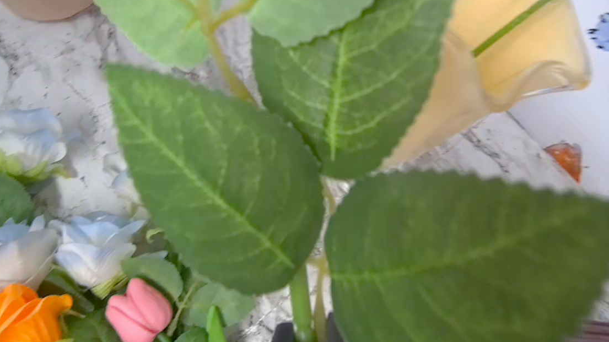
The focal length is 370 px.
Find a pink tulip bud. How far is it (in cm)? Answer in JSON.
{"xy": [140, 310], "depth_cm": 24.9}
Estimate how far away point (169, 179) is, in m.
0.063
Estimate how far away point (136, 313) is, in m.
0.248
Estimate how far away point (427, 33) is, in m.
0.060
